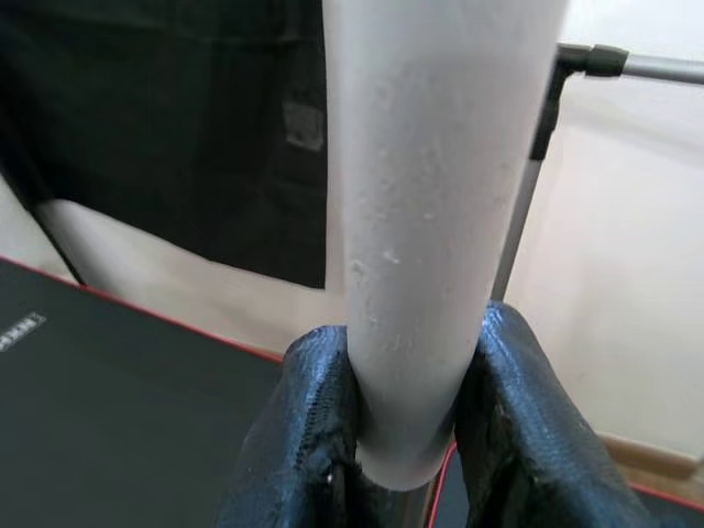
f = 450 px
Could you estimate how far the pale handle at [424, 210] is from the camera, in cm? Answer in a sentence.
Along the camera's viewing axis, the pale handle at [424, 210] is 5.3 centimetres out.
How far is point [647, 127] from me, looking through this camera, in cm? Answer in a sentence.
The distance from the camera to point [647, 127] is 49.6 centimetres.
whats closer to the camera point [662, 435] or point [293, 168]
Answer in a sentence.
Between point [662, 435] and point [293, 168], the lens is nearest to point [293, 168].
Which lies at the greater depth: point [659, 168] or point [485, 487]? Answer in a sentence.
Between point [659, 168] and point [485, 487], the greater distance from the camera belongs to point [659, 168].
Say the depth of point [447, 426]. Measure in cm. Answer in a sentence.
From the viewpoint of this photo, point [447, 426] is 8.1 centimetres away.
